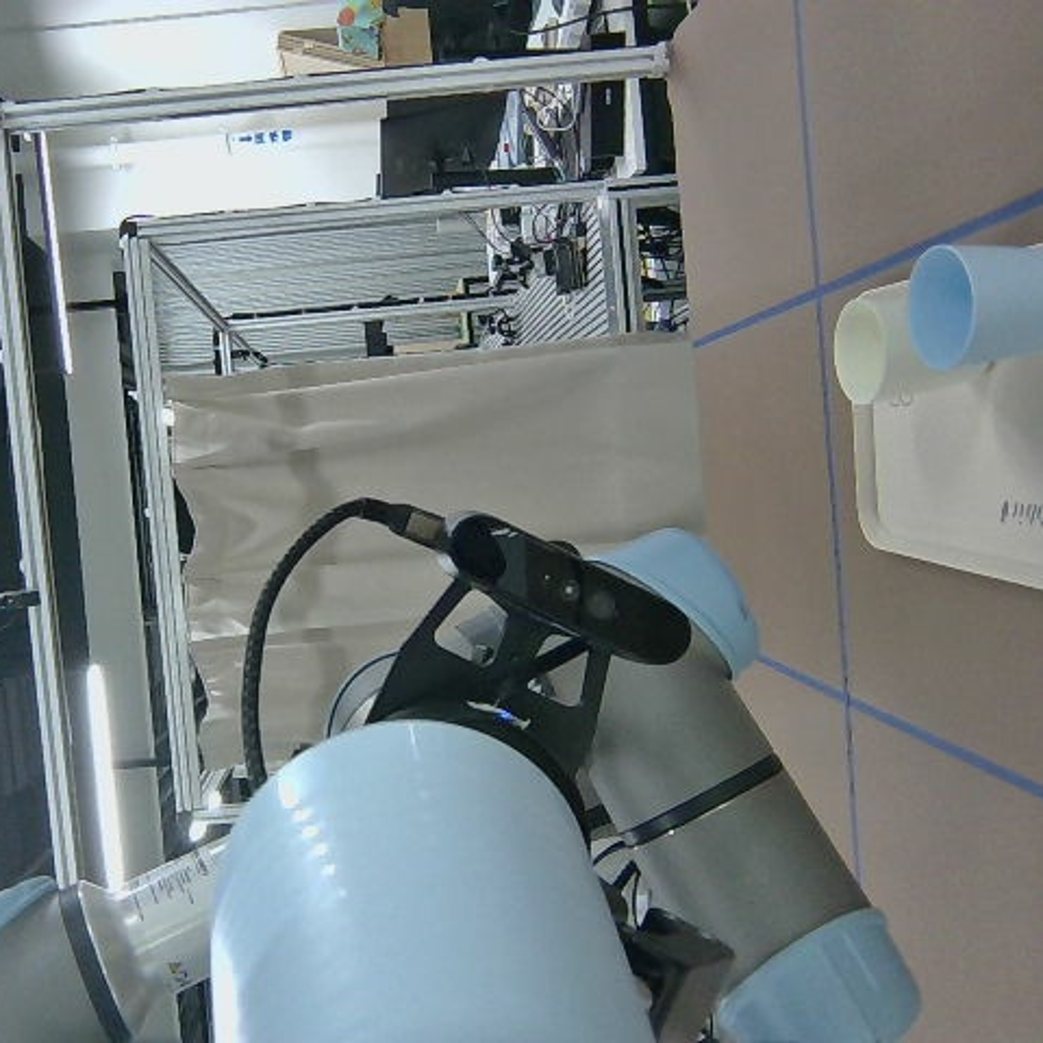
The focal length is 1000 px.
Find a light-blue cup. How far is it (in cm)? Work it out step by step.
Location: (983, 303)
Endpoints: (987, 246), (987, 361)
Apparent span = 361 - 246 = 115 px
Real span: about 6.7 cm
Distance = focal length * real span / apparent span = 1000 * 6.7 / 115 = 58.3 cm
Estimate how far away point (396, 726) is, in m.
0.262
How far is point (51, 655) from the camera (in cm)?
137.8
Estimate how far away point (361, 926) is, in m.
0.211
